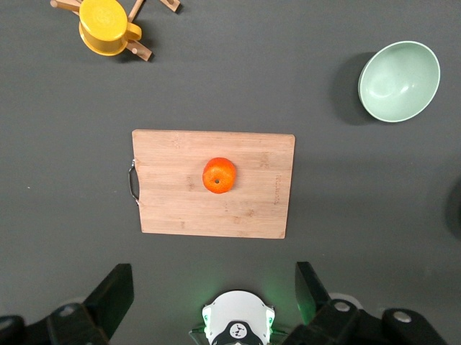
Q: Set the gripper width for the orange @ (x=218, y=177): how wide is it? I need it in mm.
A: 61
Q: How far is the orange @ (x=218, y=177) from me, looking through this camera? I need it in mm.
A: 533
